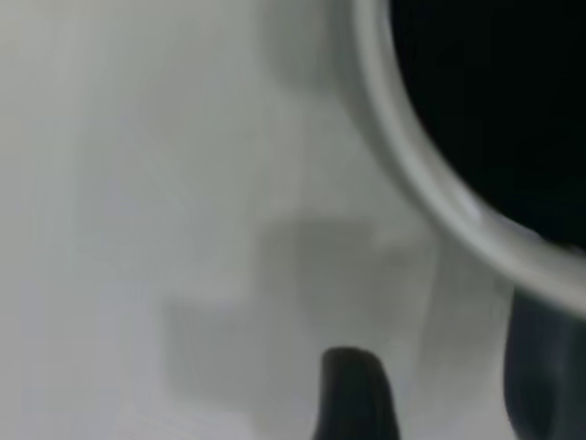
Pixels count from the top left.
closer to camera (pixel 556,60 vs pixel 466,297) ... pixel 556,60
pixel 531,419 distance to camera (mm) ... 217
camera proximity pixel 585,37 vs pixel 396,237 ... pixel 585,37
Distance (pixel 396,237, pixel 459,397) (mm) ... 42
